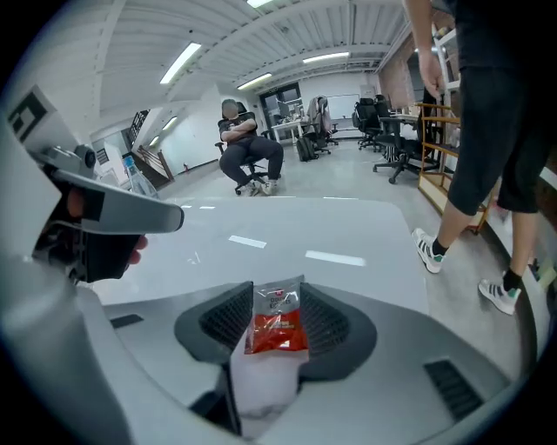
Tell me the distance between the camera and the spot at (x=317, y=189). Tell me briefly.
1.27 m, roughly.
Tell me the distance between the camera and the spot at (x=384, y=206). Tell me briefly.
0.19 m, roughly.
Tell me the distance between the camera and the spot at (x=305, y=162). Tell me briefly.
2.31 m, roughly.
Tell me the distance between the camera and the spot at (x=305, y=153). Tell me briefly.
2.25 m, roughly.
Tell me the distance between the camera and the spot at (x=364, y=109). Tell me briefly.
2.04 m, roughly.
